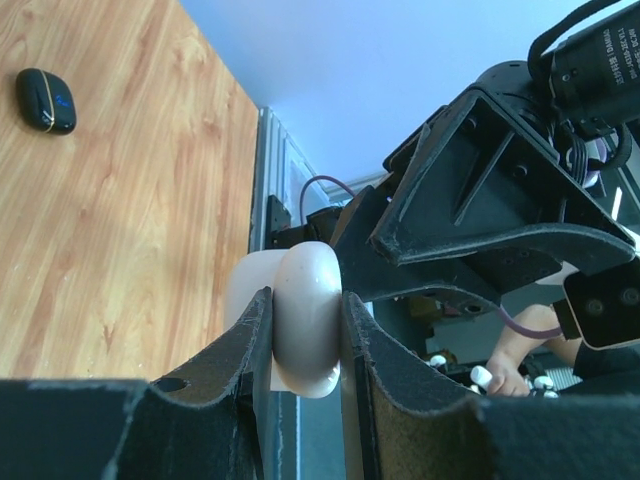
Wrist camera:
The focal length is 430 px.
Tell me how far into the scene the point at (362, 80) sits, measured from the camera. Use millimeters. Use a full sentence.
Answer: The point at (362, 80) has a depth from the camera of 820 millimeters.
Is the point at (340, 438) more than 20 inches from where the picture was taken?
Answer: Yes
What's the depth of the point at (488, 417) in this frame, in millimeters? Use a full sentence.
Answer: Seen from the camera, the point at (488, 417) lies at a depth of 37 millimeters.
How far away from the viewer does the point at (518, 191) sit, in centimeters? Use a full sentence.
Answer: Seen from the camera, the point at (518, 191) lies at a depth of 18.6 centimeters.
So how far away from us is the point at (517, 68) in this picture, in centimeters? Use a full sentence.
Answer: From the lens, the point at (517, 68) is about 26.8 centimeters away.
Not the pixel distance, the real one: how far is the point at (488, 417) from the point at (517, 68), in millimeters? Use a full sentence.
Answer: The segment joining the point at (488, 417) and the point at (517, 68) has a length of 282 millimeters.
